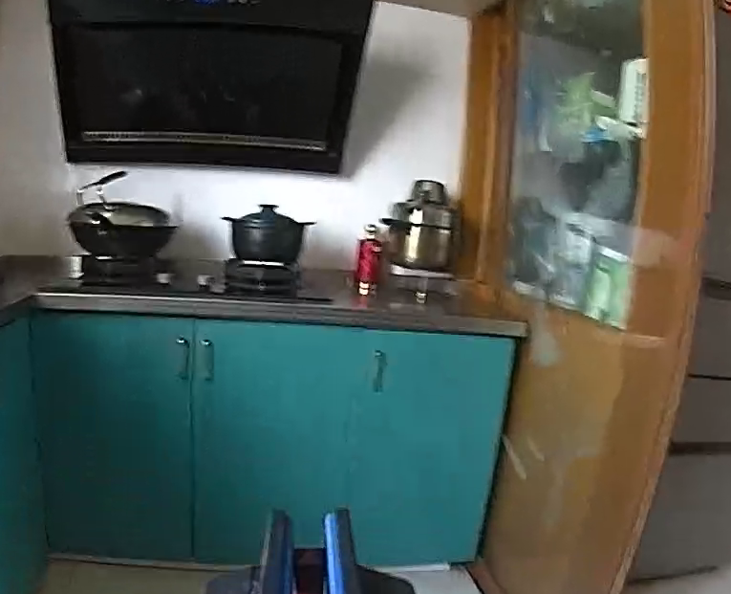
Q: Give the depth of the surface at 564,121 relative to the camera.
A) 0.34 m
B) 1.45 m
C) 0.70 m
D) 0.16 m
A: B
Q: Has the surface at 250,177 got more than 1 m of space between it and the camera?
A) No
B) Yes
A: B
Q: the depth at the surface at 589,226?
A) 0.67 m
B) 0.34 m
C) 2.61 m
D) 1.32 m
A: D
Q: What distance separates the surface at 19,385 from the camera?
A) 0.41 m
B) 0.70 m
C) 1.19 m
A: C
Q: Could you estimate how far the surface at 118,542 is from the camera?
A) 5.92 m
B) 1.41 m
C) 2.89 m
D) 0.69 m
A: B
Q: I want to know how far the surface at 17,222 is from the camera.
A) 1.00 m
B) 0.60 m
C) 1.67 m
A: C
